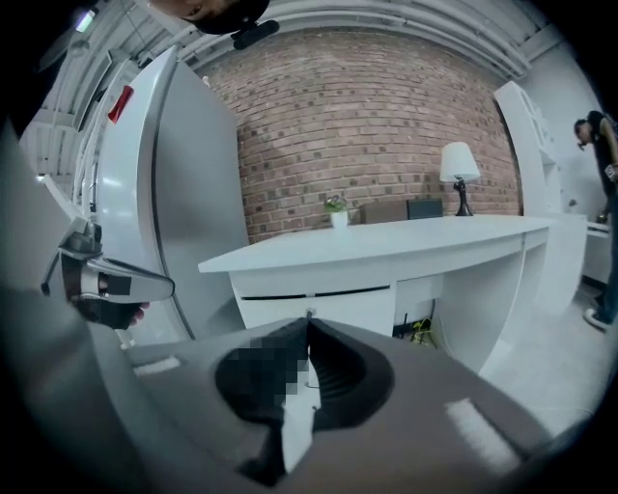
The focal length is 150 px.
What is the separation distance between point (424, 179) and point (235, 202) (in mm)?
1062

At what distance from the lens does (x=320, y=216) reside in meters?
0.788

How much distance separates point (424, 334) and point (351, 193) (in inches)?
38.77

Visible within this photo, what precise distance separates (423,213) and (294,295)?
718mm

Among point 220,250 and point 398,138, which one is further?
point 398,138

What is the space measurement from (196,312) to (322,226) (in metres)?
0.682

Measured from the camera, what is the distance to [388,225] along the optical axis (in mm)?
515

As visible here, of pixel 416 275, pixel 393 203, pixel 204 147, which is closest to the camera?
pixel 416 275

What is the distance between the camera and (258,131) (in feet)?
2.372

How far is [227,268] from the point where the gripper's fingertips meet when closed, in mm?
172

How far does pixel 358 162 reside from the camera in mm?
711

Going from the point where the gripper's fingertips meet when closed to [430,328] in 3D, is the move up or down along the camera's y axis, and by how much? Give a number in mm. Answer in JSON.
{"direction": "down", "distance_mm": 464}

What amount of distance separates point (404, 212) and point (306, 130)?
2.253ft

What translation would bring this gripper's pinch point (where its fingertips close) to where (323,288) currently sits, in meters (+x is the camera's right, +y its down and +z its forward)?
(0.034, 0.023, 0.160)

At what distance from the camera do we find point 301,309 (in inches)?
10.86

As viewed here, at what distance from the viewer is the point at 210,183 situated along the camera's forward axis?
0.484 meters

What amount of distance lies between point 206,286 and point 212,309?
0.298ft

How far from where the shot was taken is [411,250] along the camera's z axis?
182 mm

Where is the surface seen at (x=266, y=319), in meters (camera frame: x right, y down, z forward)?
(-0.094, 0.156, 0.290)

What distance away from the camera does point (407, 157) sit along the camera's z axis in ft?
2.202

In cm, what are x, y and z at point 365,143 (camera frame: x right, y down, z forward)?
(31.1, -58.1, 68.4)

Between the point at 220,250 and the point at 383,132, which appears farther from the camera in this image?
the point at 383,132

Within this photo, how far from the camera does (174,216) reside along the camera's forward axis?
326mm

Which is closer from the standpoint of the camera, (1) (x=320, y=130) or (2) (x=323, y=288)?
(2) (x=323, y=288)

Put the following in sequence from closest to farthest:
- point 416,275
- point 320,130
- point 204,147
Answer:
point 416,275
point 204,147
point 320,130

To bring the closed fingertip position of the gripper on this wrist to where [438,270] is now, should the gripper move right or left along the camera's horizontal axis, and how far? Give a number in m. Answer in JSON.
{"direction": "right", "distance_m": 0.272}

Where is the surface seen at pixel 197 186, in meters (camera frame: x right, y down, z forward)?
(-0.393, -0.214, 0.417)
